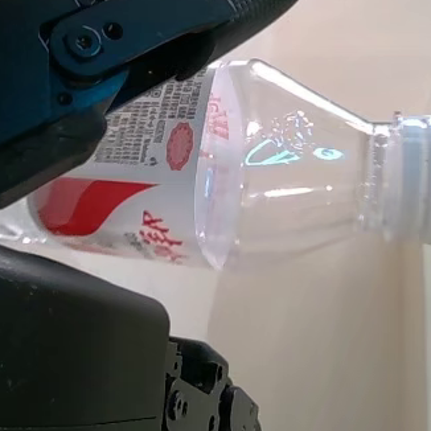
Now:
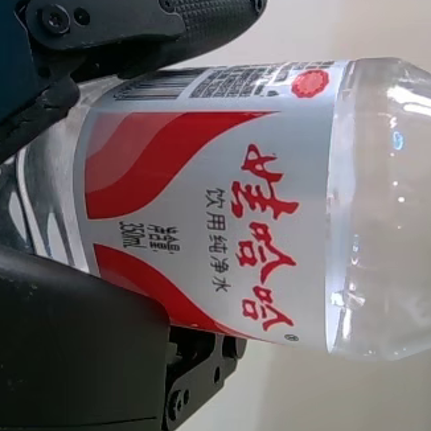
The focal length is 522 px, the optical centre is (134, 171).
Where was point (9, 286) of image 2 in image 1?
on the gripper
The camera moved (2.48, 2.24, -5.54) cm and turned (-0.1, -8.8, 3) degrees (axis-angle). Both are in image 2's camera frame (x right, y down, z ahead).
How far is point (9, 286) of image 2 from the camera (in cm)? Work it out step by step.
Match in image 1: it moves with the camera, so can't triangulate
Depth by eye ≈ 6.5 cm
